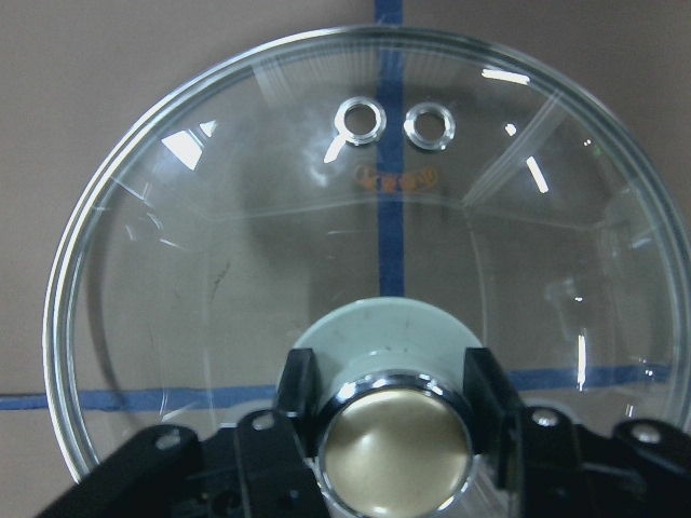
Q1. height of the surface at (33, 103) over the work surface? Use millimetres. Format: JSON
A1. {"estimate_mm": 0}

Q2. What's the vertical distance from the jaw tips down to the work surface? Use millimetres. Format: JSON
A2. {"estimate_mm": 72}

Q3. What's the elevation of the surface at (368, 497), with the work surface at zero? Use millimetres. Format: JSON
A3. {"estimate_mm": 112}

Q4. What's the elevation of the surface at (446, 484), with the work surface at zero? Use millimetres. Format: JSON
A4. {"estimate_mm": 111}

